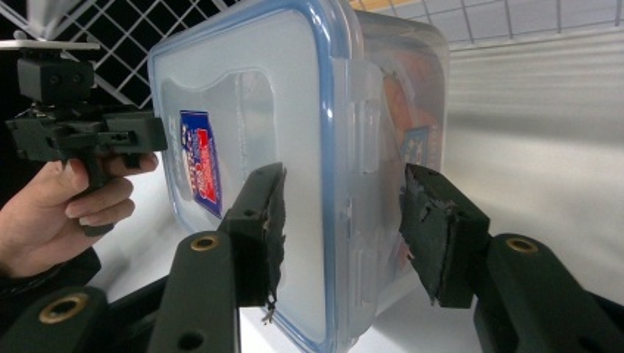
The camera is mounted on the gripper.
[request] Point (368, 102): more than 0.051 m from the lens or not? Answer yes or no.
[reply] Yes.
